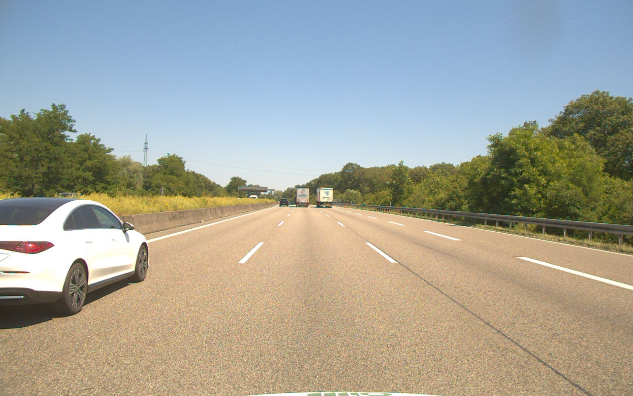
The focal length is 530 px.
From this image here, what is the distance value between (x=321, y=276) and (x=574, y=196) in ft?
60.1

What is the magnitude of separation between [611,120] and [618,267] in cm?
6824

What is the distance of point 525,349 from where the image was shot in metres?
5.50

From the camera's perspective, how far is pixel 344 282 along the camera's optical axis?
978cm

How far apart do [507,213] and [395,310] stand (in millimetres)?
26956

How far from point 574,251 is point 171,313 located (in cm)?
1371

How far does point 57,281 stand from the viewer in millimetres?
6400

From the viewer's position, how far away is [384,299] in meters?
8.20

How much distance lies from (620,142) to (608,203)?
47949 mm

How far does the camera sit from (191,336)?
5.83 meters

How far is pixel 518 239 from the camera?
21.2 m

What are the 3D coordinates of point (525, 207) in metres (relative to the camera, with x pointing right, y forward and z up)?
(11.80, 30.87, -0.69)

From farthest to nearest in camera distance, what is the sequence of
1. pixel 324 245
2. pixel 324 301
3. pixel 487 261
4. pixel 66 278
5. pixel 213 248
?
pixel 324 245 > pixel 213 248 > pixel 487 261 > pixel 324 301 > pixel 66 278

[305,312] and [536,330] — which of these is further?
[305,312]

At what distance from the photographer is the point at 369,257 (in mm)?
14041

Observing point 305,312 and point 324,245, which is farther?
point 324,245

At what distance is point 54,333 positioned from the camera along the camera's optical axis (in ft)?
19.4

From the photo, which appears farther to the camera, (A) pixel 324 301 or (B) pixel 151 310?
(A) pixel 324 301

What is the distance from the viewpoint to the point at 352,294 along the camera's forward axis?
8.56m

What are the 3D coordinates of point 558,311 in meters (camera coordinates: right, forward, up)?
(3.29, 7.40, -1.55)

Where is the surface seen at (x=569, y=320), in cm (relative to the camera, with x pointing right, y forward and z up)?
(323, 692, -156)

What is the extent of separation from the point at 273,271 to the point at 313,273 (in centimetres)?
90

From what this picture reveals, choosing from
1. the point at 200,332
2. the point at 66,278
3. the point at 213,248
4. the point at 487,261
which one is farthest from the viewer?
the point at 213,248
